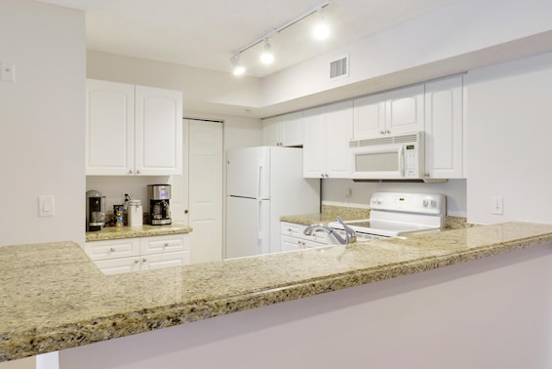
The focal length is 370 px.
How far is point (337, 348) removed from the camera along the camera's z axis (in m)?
1.29

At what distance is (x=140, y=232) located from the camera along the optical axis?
122 inches

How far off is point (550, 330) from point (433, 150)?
1.39 meters

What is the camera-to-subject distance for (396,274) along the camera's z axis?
1233 mm

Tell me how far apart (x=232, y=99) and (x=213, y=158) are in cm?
86

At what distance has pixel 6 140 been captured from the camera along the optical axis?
2241mm

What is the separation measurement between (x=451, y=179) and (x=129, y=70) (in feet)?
9.92

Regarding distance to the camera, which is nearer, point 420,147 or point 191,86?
point 420,147

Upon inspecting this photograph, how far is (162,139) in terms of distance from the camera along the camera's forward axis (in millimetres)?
3394

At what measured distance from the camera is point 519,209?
246 centimetres

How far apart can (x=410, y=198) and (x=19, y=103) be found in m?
3.05

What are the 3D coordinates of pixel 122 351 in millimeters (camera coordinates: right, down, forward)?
(-370, 402, 887)

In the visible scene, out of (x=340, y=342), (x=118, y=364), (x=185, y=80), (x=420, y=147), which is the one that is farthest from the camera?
(x=185, y=80)

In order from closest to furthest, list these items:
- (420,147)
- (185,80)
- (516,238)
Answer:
1. (516,238)
2. (420,147)
3. (185,80)

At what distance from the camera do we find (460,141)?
2.79m

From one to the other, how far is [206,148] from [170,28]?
1.85m

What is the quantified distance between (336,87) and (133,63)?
6.30 ft

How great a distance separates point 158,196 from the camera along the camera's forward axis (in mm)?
3549

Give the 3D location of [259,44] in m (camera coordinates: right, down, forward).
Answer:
(-0.14, -1.19, 3.15)

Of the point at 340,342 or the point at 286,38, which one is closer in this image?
the point at 340,342

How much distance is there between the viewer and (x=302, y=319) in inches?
47.1

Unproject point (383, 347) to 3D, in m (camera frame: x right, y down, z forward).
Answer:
(0.41, 0.62, 1.42)

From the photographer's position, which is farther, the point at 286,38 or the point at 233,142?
the point at 233,142
